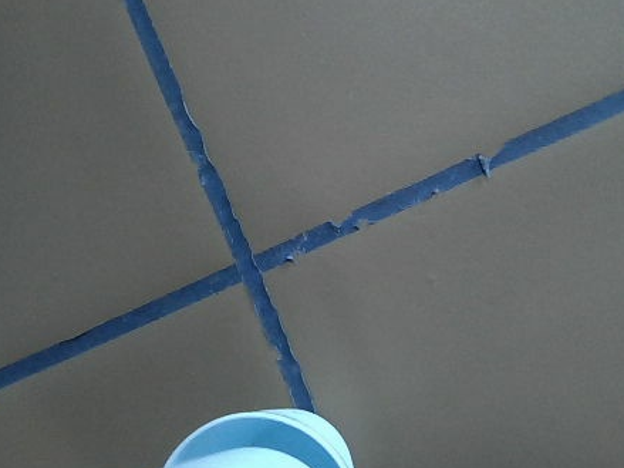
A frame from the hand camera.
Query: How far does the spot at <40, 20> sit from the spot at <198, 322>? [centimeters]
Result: 18.6 cm.
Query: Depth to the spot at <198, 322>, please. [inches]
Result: 12.9 in.
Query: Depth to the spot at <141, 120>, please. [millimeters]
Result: 344 mm.
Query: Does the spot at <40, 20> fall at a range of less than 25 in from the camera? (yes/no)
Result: Yes.
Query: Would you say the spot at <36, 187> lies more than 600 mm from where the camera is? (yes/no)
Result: No.
